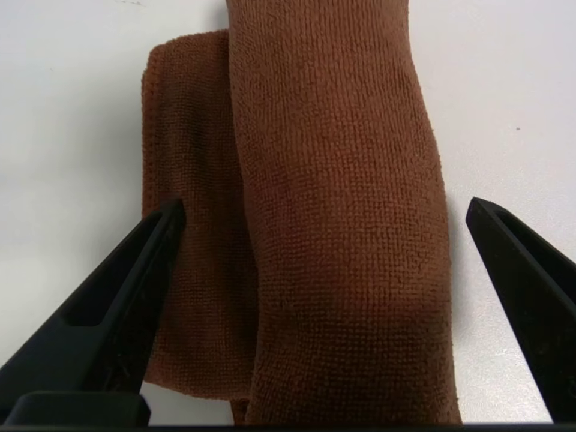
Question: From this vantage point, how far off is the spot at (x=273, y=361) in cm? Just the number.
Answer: 10

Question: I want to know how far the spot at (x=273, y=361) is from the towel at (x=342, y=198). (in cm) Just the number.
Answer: 4

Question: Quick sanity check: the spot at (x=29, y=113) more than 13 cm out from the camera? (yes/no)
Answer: yes

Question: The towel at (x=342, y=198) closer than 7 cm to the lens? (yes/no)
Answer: no

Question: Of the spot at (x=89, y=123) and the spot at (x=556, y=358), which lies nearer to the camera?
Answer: spot at (x=556, y=358)

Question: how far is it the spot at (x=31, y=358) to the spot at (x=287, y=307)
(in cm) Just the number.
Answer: 5

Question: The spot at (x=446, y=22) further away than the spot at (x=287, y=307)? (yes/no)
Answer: yes

